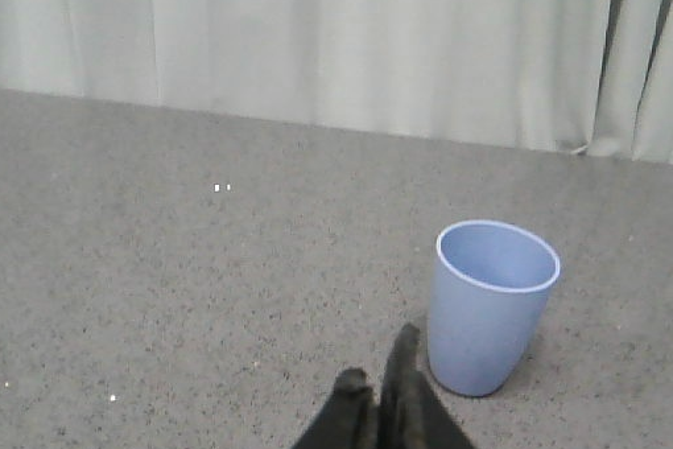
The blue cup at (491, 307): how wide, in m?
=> roughly 0.069 metres
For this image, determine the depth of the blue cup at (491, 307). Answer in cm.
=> roughly 38.2 centimetres
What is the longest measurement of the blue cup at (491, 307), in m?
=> roughly 0.119 metres
